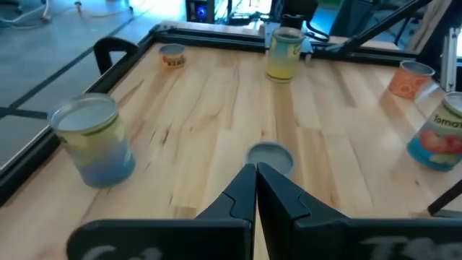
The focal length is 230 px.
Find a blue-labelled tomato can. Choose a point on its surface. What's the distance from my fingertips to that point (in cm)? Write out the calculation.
Where the fingertips would meet: pixel (255, 173), depth ≈ 11.0 cm
Blue-labelled tomato can: pixel (287, 36), depth ≈ 47.4 cm
Ahead = object depth - fingertip depth = 47.4 - 11.0 = 36.4 cm
Right of the fingertips ≈ 10.0 cm
Down from the fingertips ≈ -21.4 cm
Distance = √(ahead² + right² + down²) = √(36.4² + 10.0² + (-21.4)²) = 43.4 cm
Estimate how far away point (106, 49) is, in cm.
52.9
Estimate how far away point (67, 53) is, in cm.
230.4
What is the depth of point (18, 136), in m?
1.453
